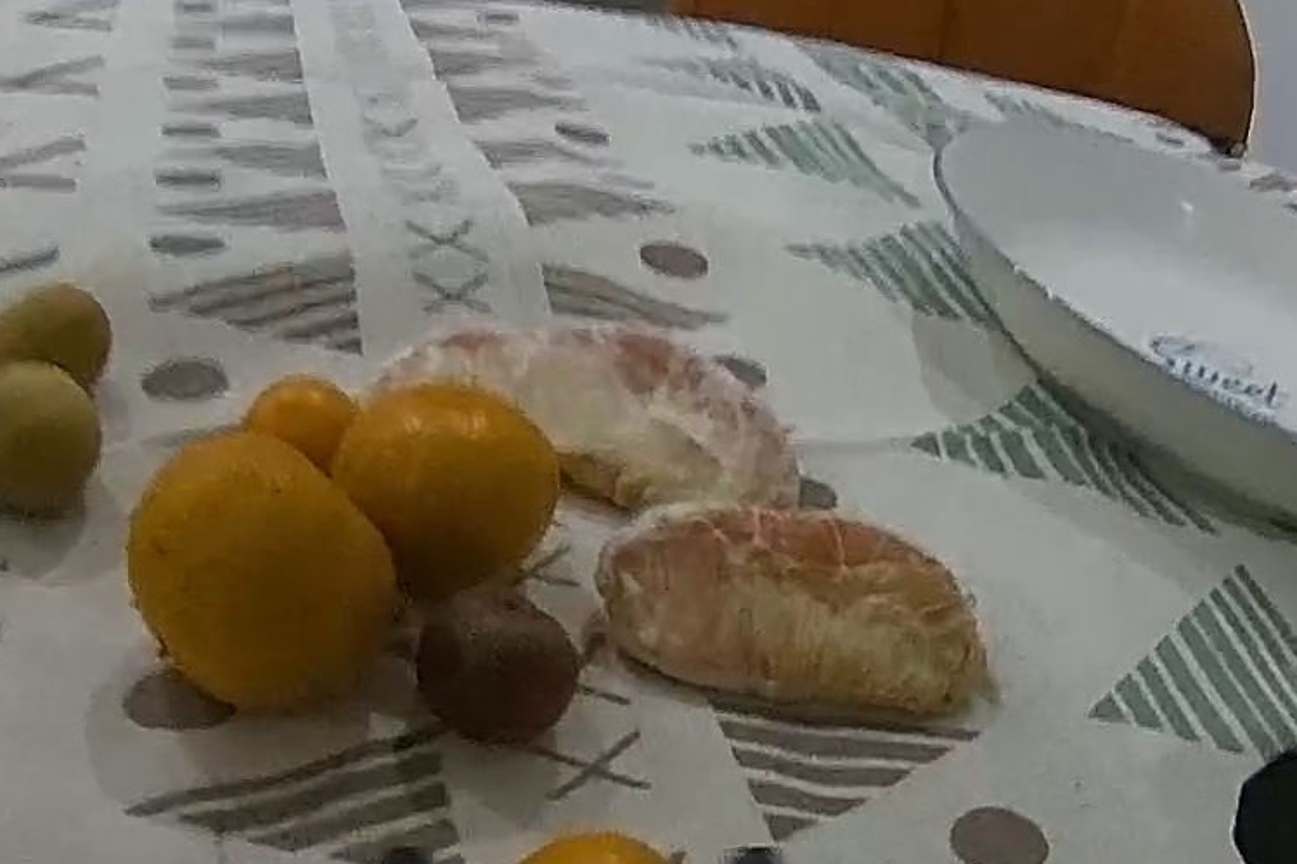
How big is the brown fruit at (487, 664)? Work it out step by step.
True size ≈ 2.5 cm
Opposite edges: (423, 632), (569, 705)
Size in the image = √((569 - 423)² + (705 - 632)²) = 163 px
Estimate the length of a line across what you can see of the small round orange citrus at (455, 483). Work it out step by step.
True size ≈ 3.7 cm
Opposite edges: (397, 389), (512, 574)
Size in the image = √((512 - 397)² + (574 - 389)²) = 218 px
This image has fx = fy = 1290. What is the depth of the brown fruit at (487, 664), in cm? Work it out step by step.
Distance = focal length × true size / size in the image = 1290 × 2.5 / 163 = 19.8 cm
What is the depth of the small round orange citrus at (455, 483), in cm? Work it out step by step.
Distance = focal length × true size / size in the image = 1290 × 3.7 / 218 = 21.9 cm
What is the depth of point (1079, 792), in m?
0.212
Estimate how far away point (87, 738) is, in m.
0.184
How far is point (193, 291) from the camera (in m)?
0.279
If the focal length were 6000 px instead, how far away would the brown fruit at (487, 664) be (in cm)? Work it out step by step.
Distance = focal length × true size / size in the image = 6000 × 2.5 / 163 = 92.0 cm
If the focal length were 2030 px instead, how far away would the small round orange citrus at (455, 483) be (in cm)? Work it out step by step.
Distance = focal length × true size / size in the image = 2030 × 3.7 / 218 = 34.5 cm
